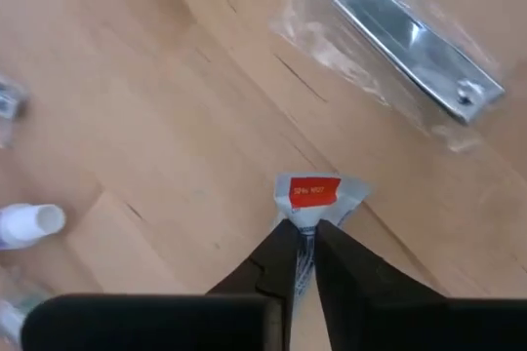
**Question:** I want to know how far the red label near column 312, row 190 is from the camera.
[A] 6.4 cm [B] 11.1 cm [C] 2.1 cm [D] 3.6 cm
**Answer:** [B]

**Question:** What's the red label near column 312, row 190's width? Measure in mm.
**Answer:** 10 mm

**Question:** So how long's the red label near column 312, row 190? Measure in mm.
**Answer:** 17 mm

